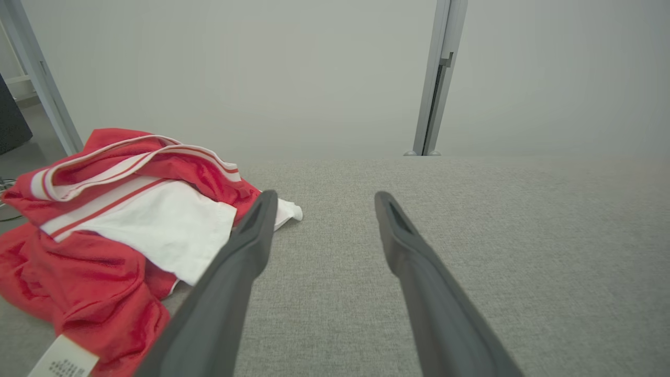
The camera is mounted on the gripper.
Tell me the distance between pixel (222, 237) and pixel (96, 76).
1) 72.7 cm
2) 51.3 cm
1
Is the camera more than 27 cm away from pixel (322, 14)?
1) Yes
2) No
1
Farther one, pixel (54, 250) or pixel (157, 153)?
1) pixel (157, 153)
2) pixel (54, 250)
1
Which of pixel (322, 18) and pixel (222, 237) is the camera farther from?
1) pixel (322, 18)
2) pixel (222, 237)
1
